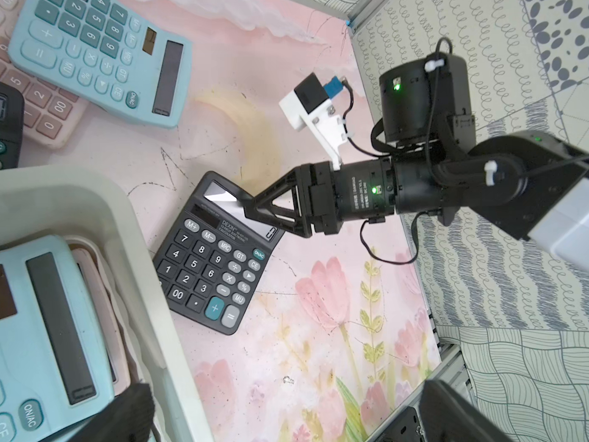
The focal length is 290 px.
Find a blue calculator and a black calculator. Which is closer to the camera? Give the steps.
Blue calculator: at (81, 43), depth ≈ 28.1 cm
Black calculator: at (217, 247), depth ≈ 33.3 cm
Compare the depths: 28.1 < 33.3
Answer: blue calculator
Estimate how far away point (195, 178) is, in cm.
35.6
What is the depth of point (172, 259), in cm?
30.5
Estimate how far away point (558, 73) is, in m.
0.43
